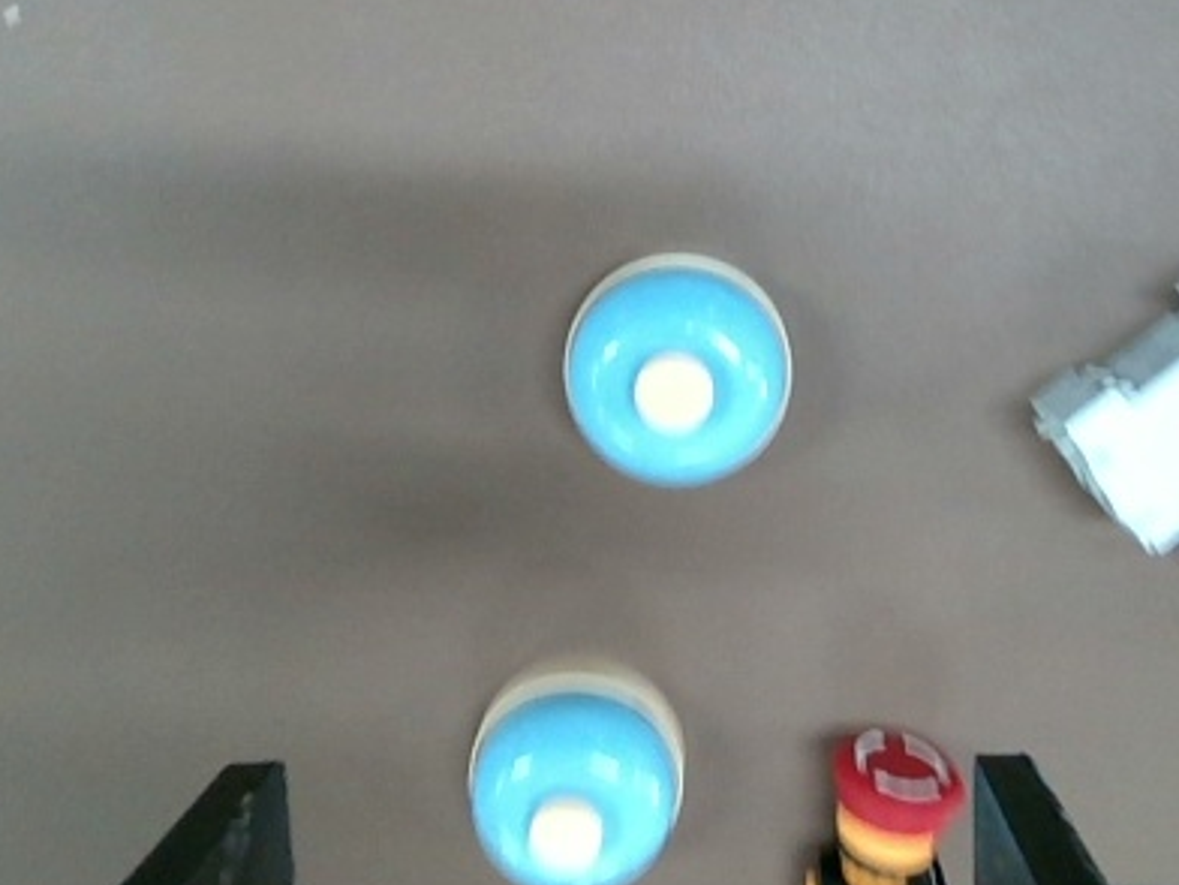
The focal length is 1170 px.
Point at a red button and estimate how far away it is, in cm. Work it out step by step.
Pixel: (897, 784)
Edges: (894, 832), (902, 733)
Size in pixels = sqrt((902 - 894)^2 + (832 - 733)^2) = 99 px
Actual size: about 2.9 cm
Depth = focal length * actual size / size in pixels = 1170 * 2.9 / 99 = 34.3 cm
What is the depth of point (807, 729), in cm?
35.0
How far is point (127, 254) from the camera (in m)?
0.328
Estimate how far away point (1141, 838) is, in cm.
35.4
